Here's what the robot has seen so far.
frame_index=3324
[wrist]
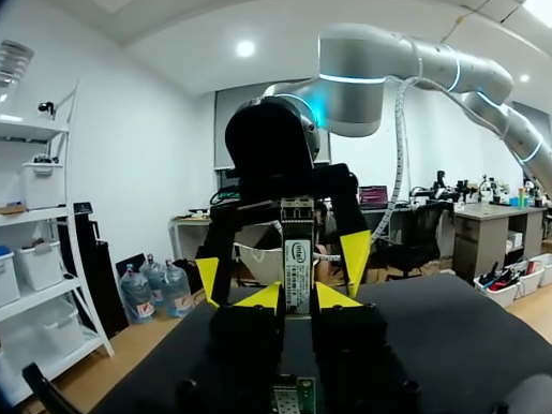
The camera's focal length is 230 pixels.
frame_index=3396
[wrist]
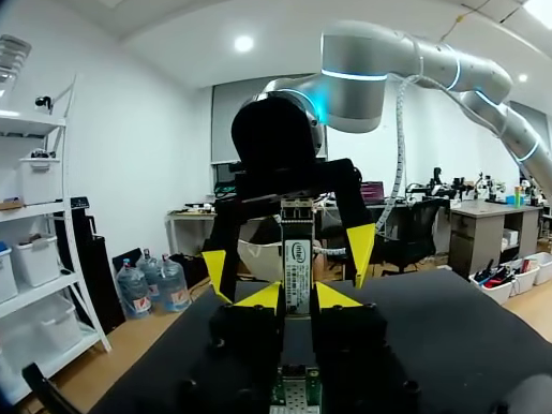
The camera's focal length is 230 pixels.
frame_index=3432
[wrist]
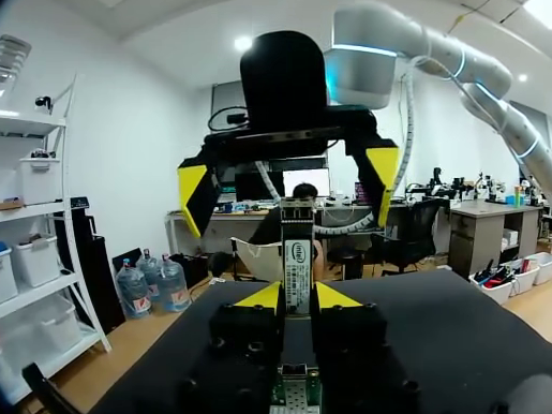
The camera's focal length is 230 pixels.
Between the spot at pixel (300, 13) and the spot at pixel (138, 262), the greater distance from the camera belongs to the spot at pixel (138, 262).
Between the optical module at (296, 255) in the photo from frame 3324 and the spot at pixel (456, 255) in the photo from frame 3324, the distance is 214 centimetres.
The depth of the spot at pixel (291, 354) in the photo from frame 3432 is 31 centimetres.
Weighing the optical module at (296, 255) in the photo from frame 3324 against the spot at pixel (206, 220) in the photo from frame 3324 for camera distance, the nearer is the optical module at (296, 255) in the photo from frame 3324.
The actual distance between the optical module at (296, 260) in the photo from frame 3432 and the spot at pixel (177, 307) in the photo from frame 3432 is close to 199 centimetres.
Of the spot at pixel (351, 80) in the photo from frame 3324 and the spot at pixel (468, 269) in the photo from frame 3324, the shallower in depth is the spot at pixel (351, 80) in the photo from frame 3324.
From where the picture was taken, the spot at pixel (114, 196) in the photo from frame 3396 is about 176 centimetres away.
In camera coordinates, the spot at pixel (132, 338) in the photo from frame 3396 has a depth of 120 centimetres.
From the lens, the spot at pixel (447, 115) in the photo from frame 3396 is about 228 centimetres away.
